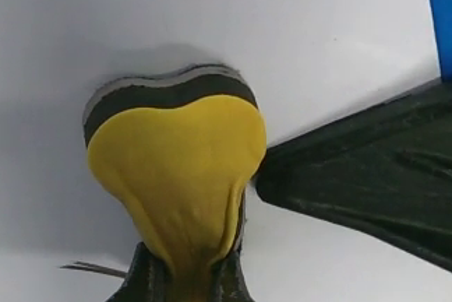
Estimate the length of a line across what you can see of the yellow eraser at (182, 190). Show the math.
True size ≈ 3.2 cm
Edges: (129, 215), (264, 153)
Size in the image = √((264 - 129)² + (215 - 153)²) = 149 px
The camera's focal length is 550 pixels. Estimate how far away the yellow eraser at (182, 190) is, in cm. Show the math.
Depth = focal length × true size / size in the image = 550 × 3.2 / 149 = 11.8 cm
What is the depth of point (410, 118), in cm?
11.6
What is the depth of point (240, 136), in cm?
11.5
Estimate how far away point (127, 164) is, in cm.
11.3
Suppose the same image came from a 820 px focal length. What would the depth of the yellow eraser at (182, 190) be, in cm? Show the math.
Depth = focal length × true size / size in the image = 820 × 3.2 / 149 = 17.6 cm
